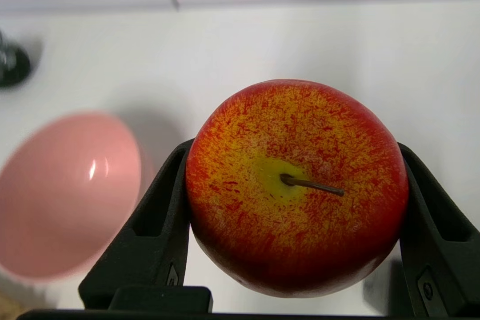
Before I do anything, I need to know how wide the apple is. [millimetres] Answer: 73
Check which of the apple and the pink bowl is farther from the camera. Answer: pink bowl
